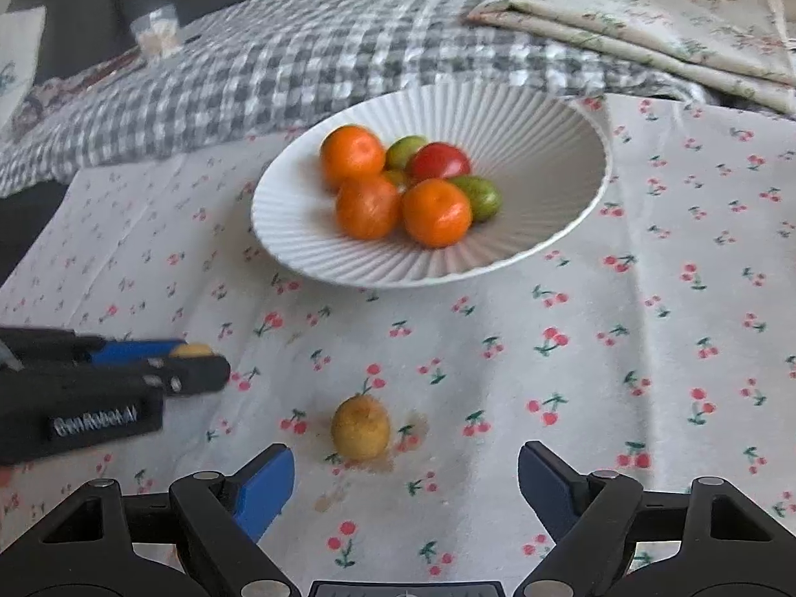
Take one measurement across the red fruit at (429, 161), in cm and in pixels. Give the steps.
Actual span ≈ 3.7 cm
Edges: (407, 163), (467, 158)
Span in pixels = √((467 - 407)² + (163 - 158)²) = 60 px
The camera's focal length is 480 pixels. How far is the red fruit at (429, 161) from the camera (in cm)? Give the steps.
Depth = focal length · actual span / span in pixels = 480 · 3.7 / 60 = 29.6 cm
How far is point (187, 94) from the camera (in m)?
0.431
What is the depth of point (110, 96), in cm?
48.8
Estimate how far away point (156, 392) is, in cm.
15.3
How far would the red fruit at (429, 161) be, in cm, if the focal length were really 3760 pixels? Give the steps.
Depth = focal length · actual span / span in pixels = 3760 · 3.7 / 60 = 231.9 cm
